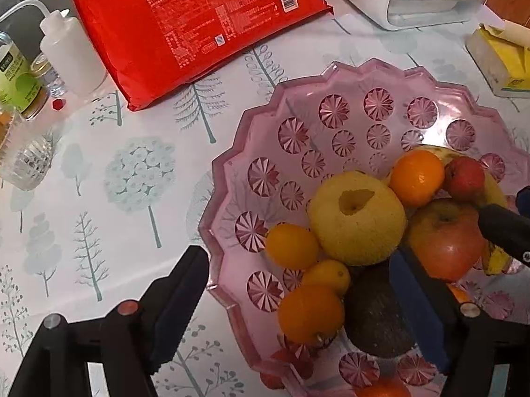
If the image were flipped only top to bottom, which side of the tissue pack would the dark avocado be on, right or left?
=> left
An instruction says 'move ___ from the dark avocado to reach the tissue pack' in the camera's view. Which word would make it wrong, left or right?
=> left
To make the red apple's bounding box enclose the yellow pear as well, do you extend it on the left or right side?
=> left
Placing cropped thumbnails of the small red fruit at (463, 177) and the yellow pear side by side in their original left-to-right order, which would be at the right end, the yellow pear or the small red fruit at (463, 177)?
=> the small red fruit
Does the red apple fall short of being as far from the camera as the tissue pack?
=> yes
Suppose someone pokes the red apple so it slides left in the picture; does it go toward the centre or away from the centre of the frame?
=> toward the centre
